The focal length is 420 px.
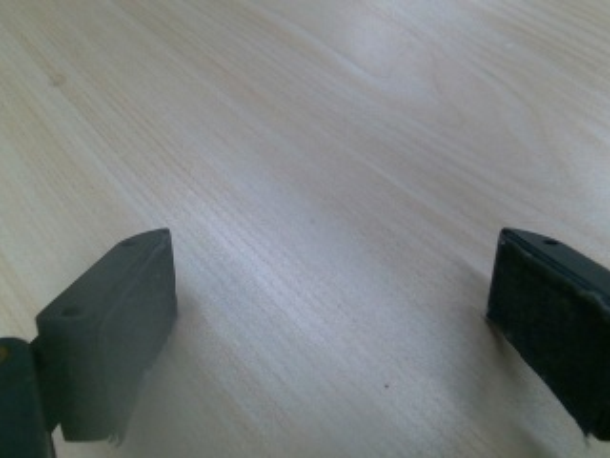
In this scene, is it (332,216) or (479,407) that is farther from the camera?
(332,216)

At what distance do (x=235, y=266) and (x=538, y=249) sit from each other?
7.0cm

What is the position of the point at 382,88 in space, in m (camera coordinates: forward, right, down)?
(0.142, 0.026, -0.048)

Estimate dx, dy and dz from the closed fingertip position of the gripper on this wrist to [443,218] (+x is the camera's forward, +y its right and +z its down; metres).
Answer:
(0.005, 0.032, -0.009)

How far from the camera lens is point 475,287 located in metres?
0.108

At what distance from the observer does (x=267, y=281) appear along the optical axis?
107 mm

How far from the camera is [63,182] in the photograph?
0.121 m

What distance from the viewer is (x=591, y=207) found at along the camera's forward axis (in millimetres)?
120

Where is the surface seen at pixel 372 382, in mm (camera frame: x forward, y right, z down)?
(96, 16, 35)

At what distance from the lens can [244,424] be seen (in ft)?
0.299

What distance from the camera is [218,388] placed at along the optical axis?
0.095m

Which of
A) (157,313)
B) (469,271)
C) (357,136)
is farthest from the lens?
(357,136)

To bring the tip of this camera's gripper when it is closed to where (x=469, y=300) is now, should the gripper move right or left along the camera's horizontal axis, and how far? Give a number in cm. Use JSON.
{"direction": "right", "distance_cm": 3.5}

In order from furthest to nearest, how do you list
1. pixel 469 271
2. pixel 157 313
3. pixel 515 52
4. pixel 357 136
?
pixel 515 52, pixel 357 136, pixel 469 271, pixel 157 313

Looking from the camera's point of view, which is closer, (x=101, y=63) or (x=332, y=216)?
(x=332, y=216)

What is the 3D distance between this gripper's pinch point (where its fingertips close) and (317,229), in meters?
0.007

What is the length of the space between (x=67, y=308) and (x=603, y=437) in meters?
0.084

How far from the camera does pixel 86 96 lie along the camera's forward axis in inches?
5.44

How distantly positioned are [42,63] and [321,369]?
5.63 inches

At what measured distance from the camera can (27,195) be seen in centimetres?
11.9

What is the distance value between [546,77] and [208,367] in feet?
0.476

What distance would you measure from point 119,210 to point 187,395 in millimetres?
56

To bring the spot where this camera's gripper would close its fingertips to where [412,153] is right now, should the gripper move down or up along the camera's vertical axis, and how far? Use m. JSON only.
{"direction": "up", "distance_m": 0.030}

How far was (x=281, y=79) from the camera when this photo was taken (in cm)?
14.3

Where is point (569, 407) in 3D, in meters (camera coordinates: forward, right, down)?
(0.070, 0.045, 0.030)

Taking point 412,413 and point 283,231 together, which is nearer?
point 412,413
